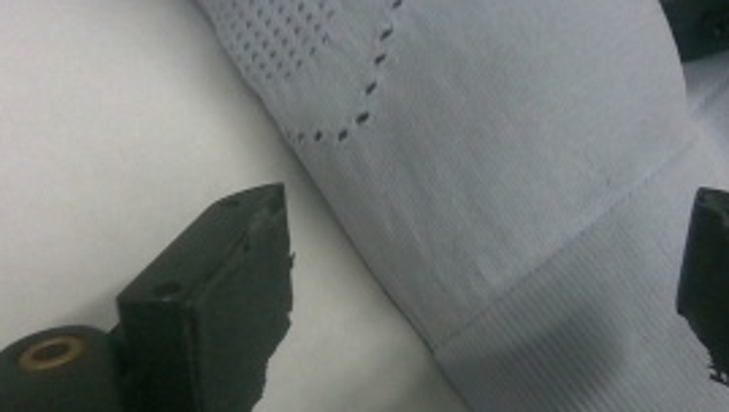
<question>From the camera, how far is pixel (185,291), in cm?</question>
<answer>Pixel (185,291) sits about 7.1 cm away.</answer>
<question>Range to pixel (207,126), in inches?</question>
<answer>I'd estimate 6.0 in.</answer>
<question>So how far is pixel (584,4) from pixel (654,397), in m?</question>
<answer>The distance is about 0.092 m.</answer>
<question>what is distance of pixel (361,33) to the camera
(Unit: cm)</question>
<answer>Depth: 13.5 cm.</answer>
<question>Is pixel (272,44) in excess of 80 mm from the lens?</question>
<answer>yes</answer>
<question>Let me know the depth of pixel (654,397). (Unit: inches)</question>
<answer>Roughly 4.9 in.</answer>
